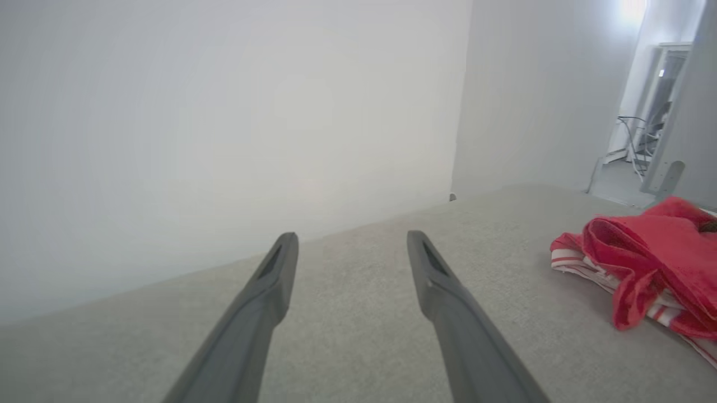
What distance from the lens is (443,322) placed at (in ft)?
0.229

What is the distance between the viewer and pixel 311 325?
0.741 feet

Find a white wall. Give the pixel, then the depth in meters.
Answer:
[224,111], 0.396 meters

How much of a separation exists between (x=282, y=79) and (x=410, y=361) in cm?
40.2

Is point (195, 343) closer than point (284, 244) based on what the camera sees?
No

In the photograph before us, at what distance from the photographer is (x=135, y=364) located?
0.657ft

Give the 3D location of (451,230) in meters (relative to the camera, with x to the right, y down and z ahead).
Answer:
(0.123, 0.053, 0.357)

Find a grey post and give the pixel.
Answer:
[664, 178]

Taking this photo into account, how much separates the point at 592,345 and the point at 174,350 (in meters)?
0.323

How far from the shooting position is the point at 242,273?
0.304 m

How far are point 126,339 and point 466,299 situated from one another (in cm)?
29.3

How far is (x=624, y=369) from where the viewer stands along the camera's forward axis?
17.7 cm

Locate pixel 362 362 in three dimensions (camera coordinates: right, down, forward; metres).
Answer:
(0.004, 0.124, 0.193)

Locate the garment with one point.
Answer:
(643,263)

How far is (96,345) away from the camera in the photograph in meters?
0.221

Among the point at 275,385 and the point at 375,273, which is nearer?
the point at 275,385

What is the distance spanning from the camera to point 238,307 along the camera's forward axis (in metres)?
0.069

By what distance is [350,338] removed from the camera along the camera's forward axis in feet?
0.697

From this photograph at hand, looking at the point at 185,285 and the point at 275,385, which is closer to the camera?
the point at 275,385

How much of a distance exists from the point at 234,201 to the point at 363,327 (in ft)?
1.040
